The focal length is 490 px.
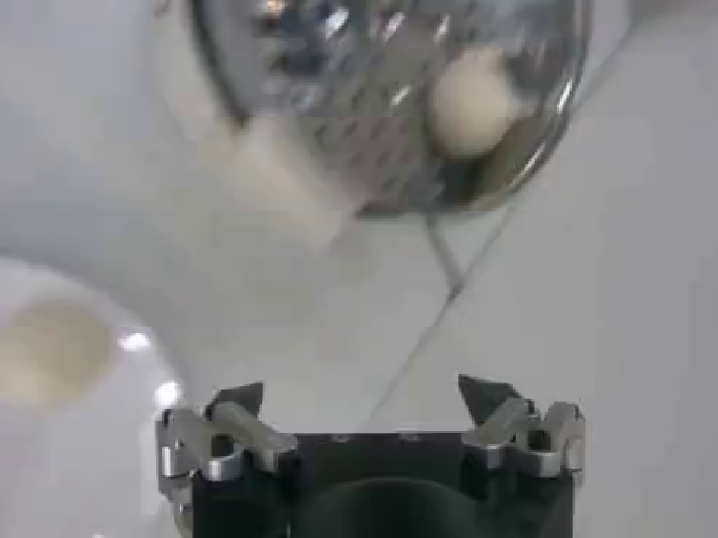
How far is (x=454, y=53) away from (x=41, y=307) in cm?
39.0

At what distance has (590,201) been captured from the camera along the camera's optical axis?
0.614 m

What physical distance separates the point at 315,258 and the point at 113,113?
0.227 metres

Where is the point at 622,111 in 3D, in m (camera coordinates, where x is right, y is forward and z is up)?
(0.367, 0.686, 0.219)

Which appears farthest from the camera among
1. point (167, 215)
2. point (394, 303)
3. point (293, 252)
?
point (394, 303)

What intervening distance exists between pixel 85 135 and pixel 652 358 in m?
0.524

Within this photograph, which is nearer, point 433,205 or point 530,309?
point 433,205

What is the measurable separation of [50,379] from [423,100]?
0.378 m

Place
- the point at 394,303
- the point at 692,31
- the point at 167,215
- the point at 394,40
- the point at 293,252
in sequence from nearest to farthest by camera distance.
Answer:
the point at 394,40
the point at 167,215
the point at 293,252
the point at 394,303
the point at 692,31

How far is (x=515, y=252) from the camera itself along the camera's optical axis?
63.4 centimetres

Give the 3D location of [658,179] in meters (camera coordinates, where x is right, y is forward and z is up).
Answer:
(0.348, 0.571, 0.104)

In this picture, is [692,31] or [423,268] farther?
[692,31]

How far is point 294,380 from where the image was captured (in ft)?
1.659

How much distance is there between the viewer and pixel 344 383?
21.16 inches

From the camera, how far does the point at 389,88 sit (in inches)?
14.88

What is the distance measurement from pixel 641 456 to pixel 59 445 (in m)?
0.468

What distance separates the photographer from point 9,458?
373 millimetres

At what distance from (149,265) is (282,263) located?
0.418 feet

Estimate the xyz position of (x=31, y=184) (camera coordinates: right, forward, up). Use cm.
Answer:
(-25.7, 37.0, 6.6)

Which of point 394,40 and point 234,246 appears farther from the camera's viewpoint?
point 234,246

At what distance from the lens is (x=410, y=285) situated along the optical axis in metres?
0.578

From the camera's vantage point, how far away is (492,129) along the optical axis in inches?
15.47

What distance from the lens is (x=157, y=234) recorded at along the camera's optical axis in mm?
424
